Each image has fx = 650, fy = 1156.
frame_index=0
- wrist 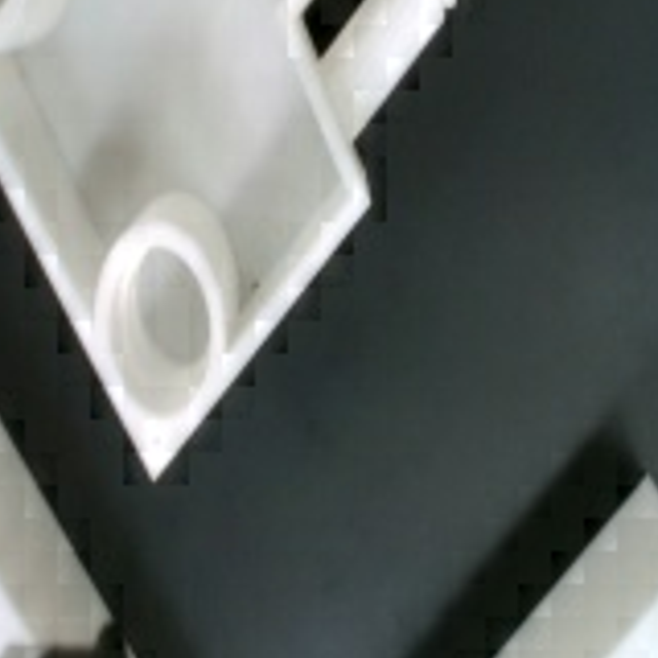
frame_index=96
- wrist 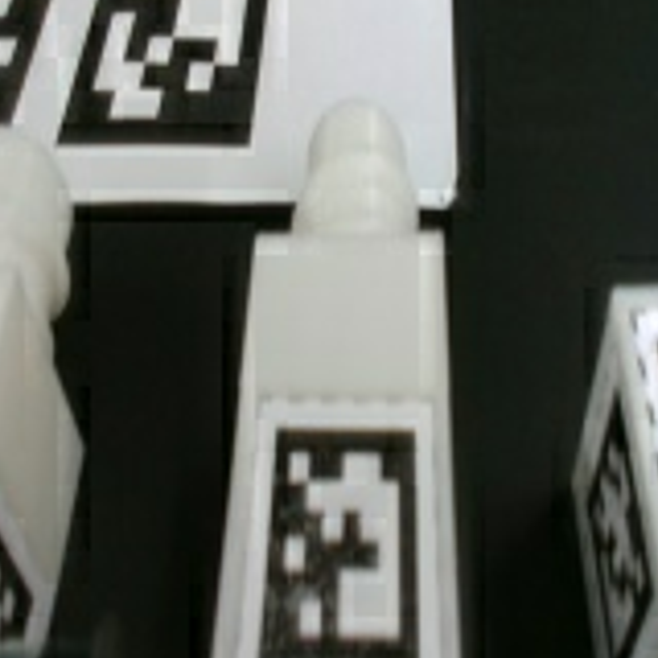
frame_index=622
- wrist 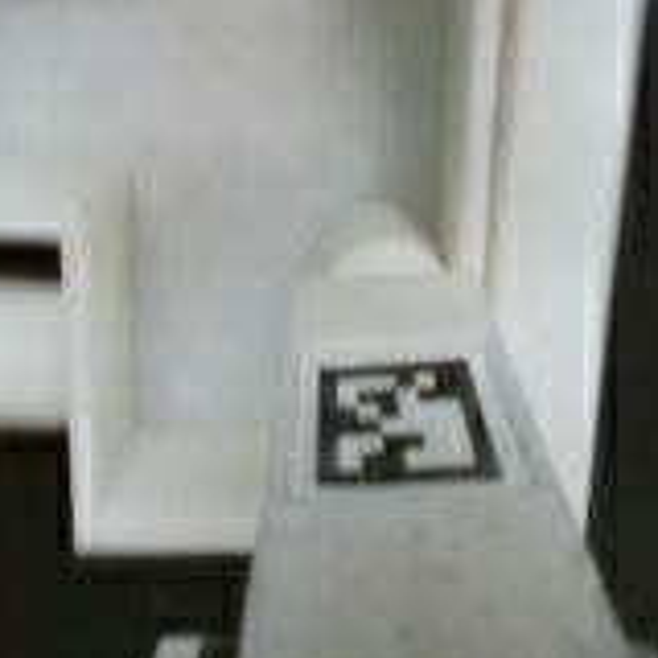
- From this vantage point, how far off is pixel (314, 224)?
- approximately 139 millimeters
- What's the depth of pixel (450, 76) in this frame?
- approximately 129 millimeters
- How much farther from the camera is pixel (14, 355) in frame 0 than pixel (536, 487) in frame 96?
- 79 millimeters
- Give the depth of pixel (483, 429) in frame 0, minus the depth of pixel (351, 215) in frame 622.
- 65 millimeters
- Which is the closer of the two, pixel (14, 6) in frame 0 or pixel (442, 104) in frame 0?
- pixel (14, 6) in frame 0
